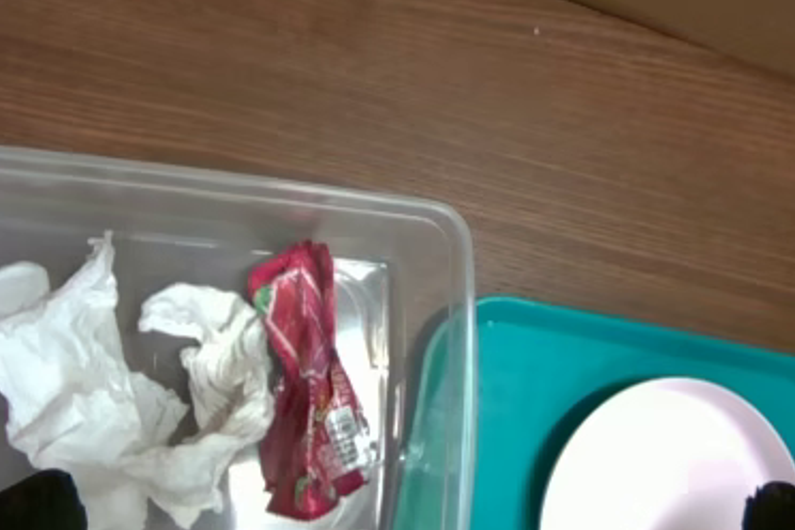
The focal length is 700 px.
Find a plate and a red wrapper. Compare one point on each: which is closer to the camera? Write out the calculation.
Plate: at (667, 456), depth ≈ 42.9 cm
Red wrapper: at (313, 451), depth ≈ 34.2 cm
Comparison: 34.2 < 42.9
Closer: red wrapper
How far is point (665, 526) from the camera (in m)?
0.42
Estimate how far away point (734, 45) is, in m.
0.49
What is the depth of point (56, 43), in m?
0.38
